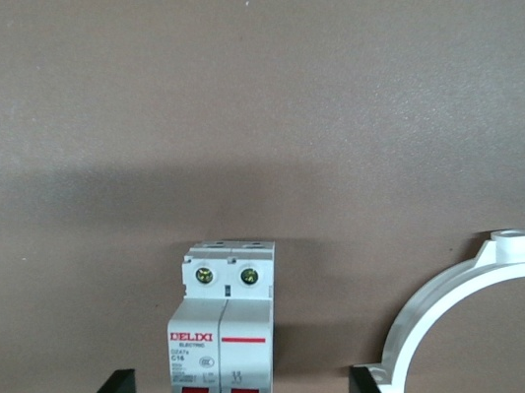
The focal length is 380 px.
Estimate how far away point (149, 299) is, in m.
0.20
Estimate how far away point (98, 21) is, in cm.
17.0
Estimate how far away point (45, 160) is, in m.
0.18
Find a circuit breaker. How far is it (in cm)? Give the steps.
Position in the image: (222, 324)
Edges: (168, 342), (272, 344)
Span in pixels = √((272 - 168)² + (344 - 342)²) = 104 px
True span ≈ 3.5 cm
Depth = focal length × true span / span in pixels = 380 × 3.5 / 104 = 12.8 cm
